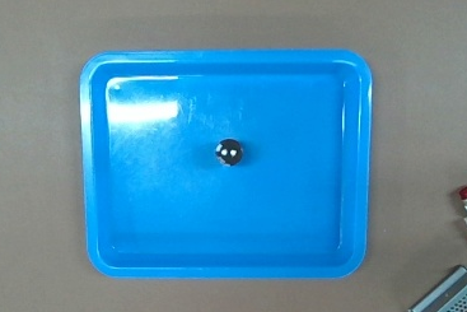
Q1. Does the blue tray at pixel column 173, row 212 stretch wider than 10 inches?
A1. yes

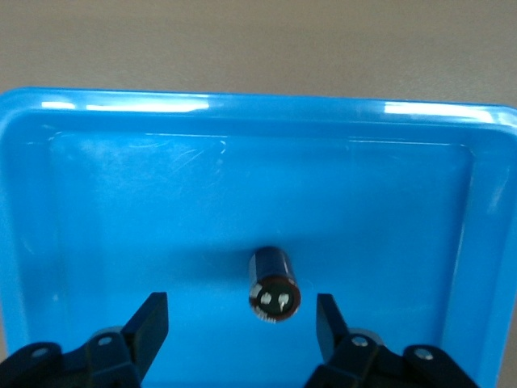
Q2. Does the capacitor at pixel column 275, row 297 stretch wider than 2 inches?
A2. no

